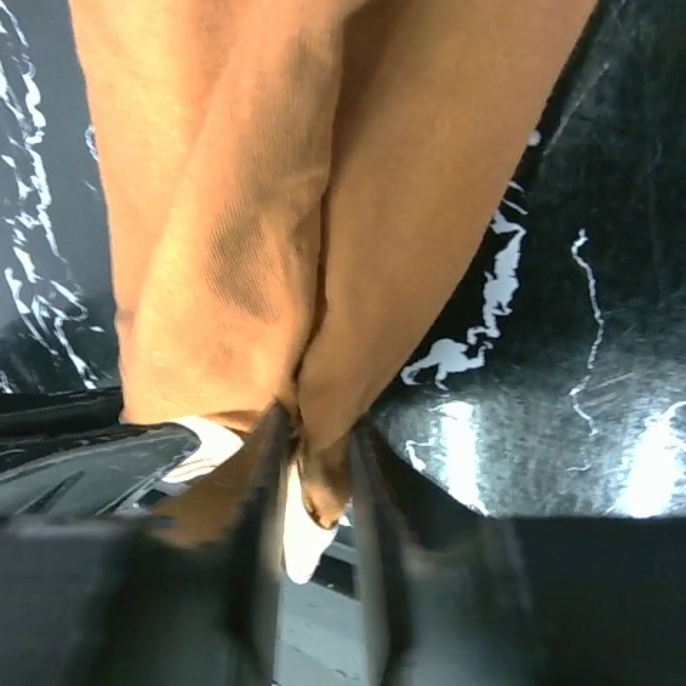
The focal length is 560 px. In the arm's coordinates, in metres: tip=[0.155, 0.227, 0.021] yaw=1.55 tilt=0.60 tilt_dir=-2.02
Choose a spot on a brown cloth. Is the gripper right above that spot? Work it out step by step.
Brown cloth: at (309, 157)
Spot straight below the gripper: (340, 398)
Error right in the picture ~ 0.005 m (measured parallel to the ground, though from here the point appears left of the landing spot)
Error up in the picture ~ 0.072 m
Picture right, in the arm's axes = (cos(yaw), sin(yaw)) = (cos(1.55), sin(1.55)) = (0.021, 1.000)
Picture up, in the arm's axes = (-sin(yaw), cos(yaw)) = (-1.000, 0.021)
Move = error right * picture right + error up * picture up = 0.005 * (0.021, 1.000) + 0.072 * (-1.000, 0.021) = (-0.072, 0.007) m
Target = tip + move = (0.155, 0.227) + (-0.072, 0.007) = (0.083, 0.234) m
Length of the move = sqrt((-0.072)**2 + 0.007**2) = 0.072 m
Lined up (within 0.02 m)? 0.072 >= 0.02, so no
